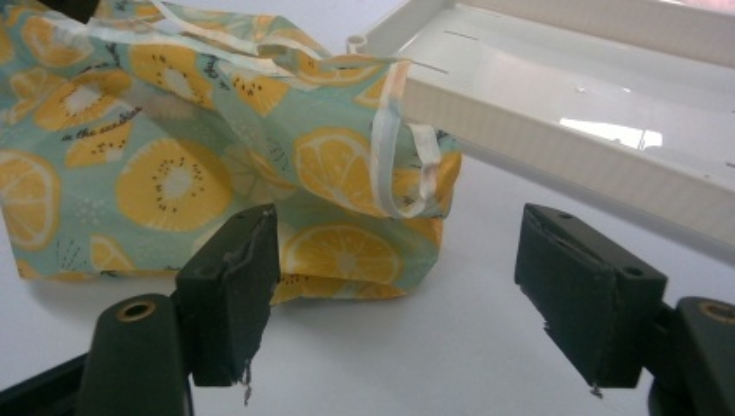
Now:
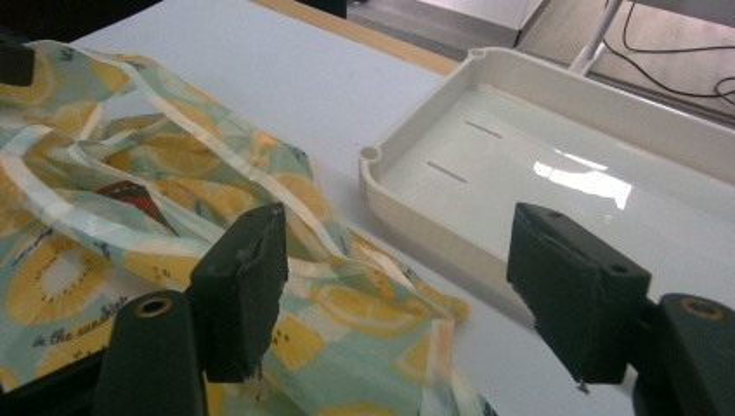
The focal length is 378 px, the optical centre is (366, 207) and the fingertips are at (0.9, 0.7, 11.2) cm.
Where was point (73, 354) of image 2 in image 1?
[98, 145]
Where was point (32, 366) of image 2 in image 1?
[62, 152]
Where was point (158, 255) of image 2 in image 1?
[156, 45]
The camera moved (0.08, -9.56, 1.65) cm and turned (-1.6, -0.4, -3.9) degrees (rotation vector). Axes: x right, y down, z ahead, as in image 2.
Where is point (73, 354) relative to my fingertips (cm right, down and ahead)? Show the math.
In image 1: (98, 145)
Lens distortion: small
Corrected for the turn = (98, 145) rotated by (1.6, 0.4, 3.9) degrees = (106, 116)
Shift in y = 116 - 354 = -238 px
Pixels from centre = 116 - 207 = -91 px
Depth = (focal length * move down - pixels from centre * move ahead) / shift = (378 * (-9.56) - (-91) * 1.65) / (-238) = (-3613.68 - (-150.15)) / (-238) = -3463.53 / (-238) = 14.6 cm
Right of the camera ~ -11.5 cm
Down from the camera ~ 5.7 cm
Offset = (right, down, depth) - fingertips = (-11.5, 5.7, 14.6) - (0.9, 0.7, 11.2) = (-12.4, 5.0, 3.4) cm
Between the fingers? no
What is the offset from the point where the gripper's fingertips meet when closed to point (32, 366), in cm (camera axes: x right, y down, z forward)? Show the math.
In image 1: (62, 152)
Lens distortion: small
Corrected for the turn = (62, 152) rotated by (1.6, 0.4, 3.9) degrees = (70, 121)
Shift in y = 121 - 366 = -245 px
Pixels from centre = 121 - 207 = -86 px
Depth = (focal length * move down - pixels from centre * move ahead) / shift = (378 * (-9.56) - (-86) * 1.65) / (-245) = (-3613.68 - (-141.9)) / (-245) = -3471.78 / (-245) = 14.2 cm
Right of the camera ~ -12.7 cm
Down from the camera ~ 6.0 cm
Offset = (right, down, depth) - fingertips = (-12.7, 6.0, 14.2) - (0.9, 0.7, 11.2) = (-13.6, 5.3, 3.0) cm
Between the fingers? no
